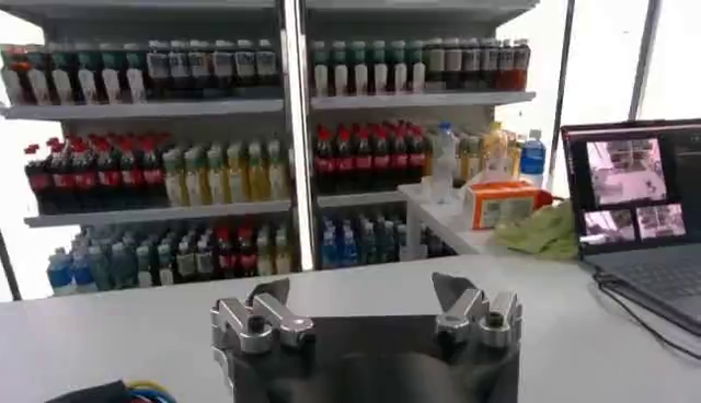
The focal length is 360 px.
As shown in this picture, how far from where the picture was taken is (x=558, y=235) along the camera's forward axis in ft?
2.199

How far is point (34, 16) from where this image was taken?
4.274 ft

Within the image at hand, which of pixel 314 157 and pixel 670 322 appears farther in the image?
pixel 314 157

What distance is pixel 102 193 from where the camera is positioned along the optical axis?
49.44 inches

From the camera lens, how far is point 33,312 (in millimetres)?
532

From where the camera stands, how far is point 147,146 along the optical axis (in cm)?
127.3

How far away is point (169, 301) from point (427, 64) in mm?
1189

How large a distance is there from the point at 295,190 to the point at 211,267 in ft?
1.483

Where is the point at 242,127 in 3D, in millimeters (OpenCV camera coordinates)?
(-494, -354, 1591)

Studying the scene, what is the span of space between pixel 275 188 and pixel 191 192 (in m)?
0.298

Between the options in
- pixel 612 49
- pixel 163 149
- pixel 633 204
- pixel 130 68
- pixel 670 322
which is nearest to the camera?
pixel 670 322

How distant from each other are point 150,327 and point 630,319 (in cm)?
65.1

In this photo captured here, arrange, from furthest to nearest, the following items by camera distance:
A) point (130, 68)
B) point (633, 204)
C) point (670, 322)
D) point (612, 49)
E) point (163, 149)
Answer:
1. point (612, 49)
2. point (163, 149)
3. point (130, 68)
4. point (633, 204)
5. point (670, 322)

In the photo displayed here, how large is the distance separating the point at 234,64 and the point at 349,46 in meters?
0.409

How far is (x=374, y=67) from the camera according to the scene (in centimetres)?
131.5

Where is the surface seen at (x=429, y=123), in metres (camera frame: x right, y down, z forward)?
(0.355, -0.402, 1.715)

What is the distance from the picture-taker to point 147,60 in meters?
1.203

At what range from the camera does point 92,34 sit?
142.3 cm

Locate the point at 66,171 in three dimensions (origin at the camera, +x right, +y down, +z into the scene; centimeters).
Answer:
(-97.6, -12.4, 121.2)

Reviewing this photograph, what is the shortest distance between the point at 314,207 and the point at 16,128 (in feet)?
5.219

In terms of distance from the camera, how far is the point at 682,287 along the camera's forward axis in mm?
532

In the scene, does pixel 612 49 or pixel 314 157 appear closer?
pixel 314 157

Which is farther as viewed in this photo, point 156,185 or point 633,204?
point 156,185
